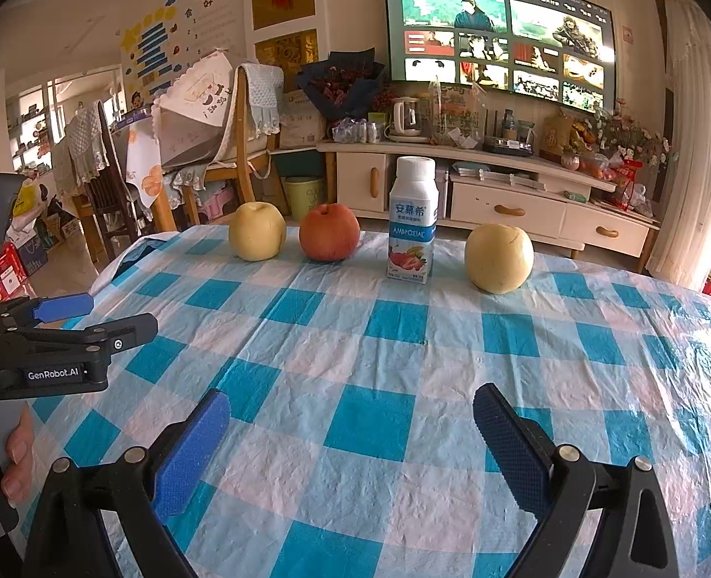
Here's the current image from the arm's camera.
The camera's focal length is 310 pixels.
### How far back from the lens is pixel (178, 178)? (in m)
Its depth is about 1.318 m.

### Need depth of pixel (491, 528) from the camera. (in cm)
12.6 cm, roughly.

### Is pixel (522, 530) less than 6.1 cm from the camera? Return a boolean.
False

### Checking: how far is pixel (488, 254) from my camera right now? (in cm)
Depth: 29.6 cm.

